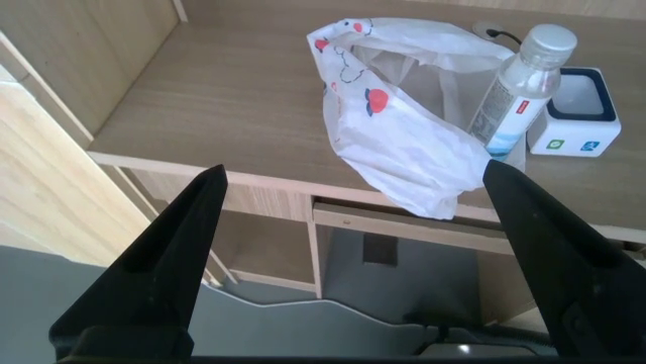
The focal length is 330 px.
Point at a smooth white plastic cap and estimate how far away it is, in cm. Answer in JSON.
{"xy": [548, 46], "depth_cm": 28.1}
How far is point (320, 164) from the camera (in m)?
0.447
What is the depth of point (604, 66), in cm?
57.5
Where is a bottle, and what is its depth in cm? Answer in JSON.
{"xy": [526, 84], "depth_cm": 30.5}
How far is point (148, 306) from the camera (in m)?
0.076
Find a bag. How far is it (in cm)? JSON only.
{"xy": [407, 69], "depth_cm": 53.5}
